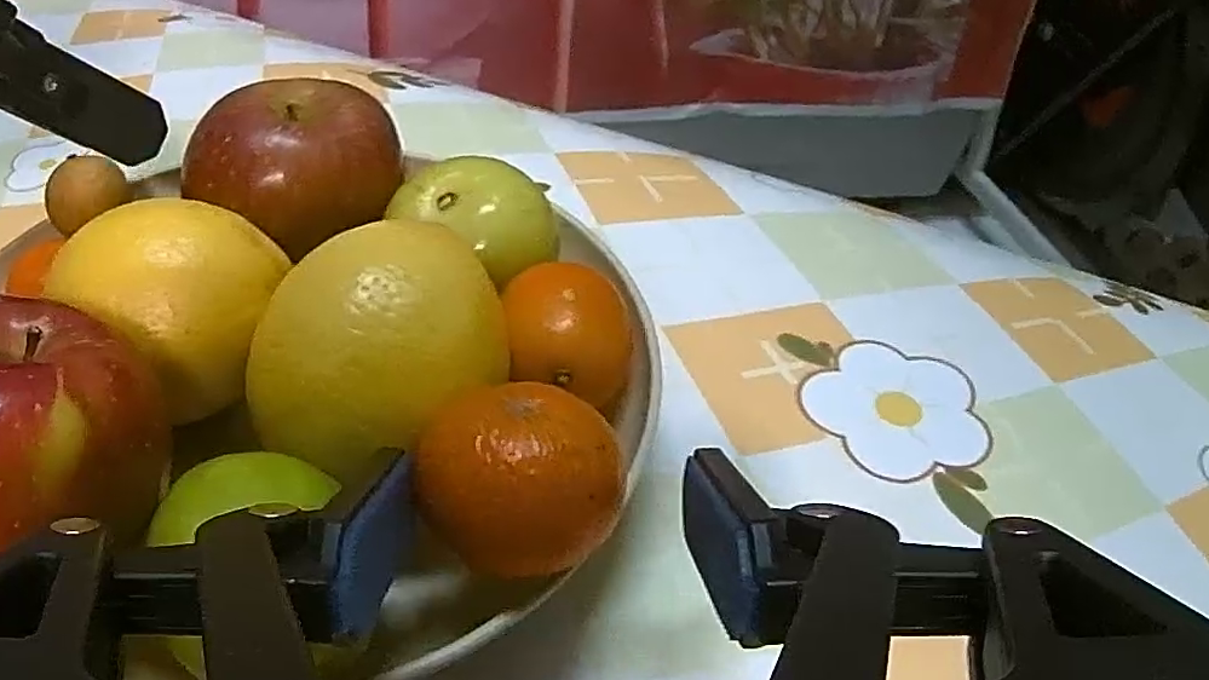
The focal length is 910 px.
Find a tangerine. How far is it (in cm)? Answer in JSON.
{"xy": [518, 468], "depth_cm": 13.4}
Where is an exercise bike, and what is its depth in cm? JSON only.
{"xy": [1130, 108], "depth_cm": 95.8}
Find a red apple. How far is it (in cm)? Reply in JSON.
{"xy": [15, 414], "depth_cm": 12.8}
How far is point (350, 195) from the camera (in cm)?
23.6
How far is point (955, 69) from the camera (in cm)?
104.7
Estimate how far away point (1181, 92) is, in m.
0.869
